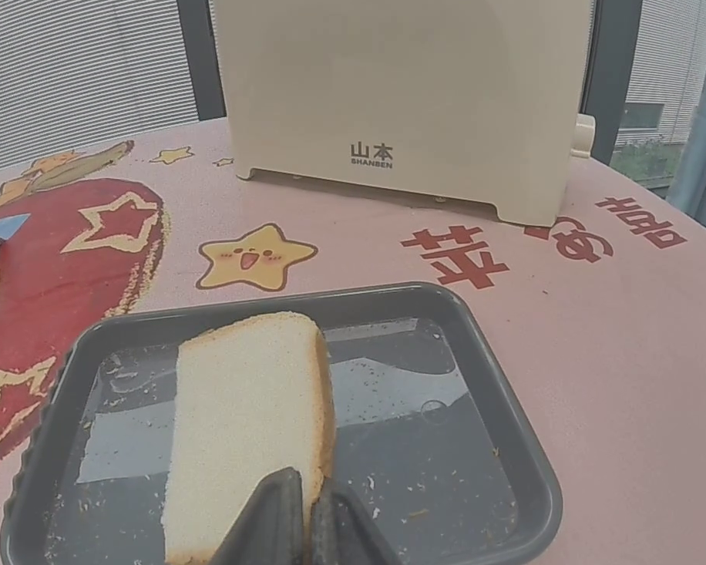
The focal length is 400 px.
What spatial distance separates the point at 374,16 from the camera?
0.622 ft

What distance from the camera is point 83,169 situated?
13.33 inches

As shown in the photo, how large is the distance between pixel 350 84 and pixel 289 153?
0.066 meters

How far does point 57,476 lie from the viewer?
0.103 m

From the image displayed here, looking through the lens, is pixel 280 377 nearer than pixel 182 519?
No

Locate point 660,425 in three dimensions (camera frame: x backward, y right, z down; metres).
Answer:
(-0.126, 0.114, 0.052)

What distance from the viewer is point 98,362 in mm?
143

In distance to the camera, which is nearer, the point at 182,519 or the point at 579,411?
the point at 182,519

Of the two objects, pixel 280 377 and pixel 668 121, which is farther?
pixel 668 121

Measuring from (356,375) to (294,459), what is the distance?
55 millimetres

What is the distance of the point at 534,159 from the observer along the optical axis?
8.21 inches

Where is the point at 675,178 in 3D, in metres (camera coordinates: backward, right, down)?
(-1.736, 1.657, -0.517)

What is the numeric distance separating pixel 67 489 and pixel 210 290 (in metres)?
0.109

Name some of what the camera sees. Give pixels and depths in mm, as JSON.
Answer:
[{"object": "cream plastic toaster", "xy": [402, 61], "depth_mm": 199}, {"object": "dark rectangular tray", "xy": [432, 440], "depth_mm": 124}]

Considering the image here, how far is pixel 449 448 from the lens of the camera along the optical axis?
0.121 m

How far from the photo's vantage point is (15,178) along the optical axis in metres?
0.345

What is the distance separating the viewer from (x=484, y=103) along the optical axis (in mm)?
199

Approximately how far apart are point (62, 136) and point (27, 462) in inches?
50.66
